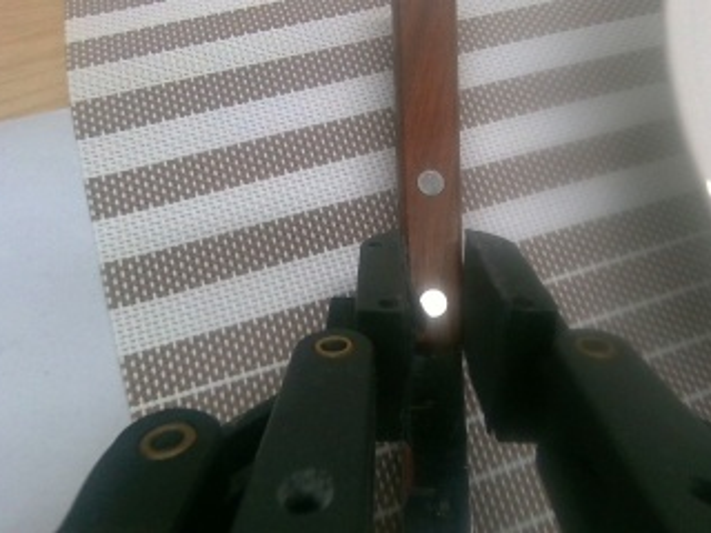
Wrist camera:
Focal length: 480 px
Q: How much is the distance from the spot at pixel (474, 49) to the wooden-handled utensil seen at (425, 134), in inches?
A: 2.1 inches.
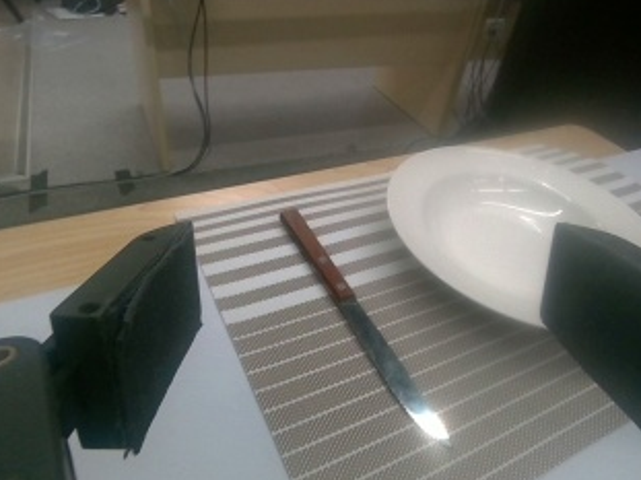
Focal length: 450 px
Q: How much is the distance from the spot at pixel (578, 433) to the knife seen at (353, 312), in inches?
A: 5.8 inches.
